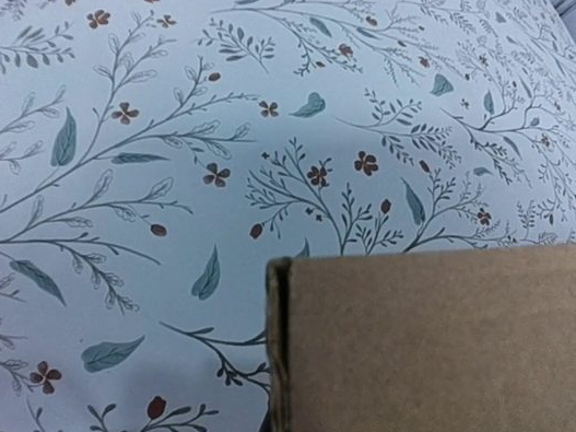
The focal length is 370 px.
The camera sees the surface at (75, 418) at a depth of 13.4 cm.
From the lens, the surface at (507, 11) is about 40.0 cm away.
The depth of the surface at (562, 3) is 53.4 cm.
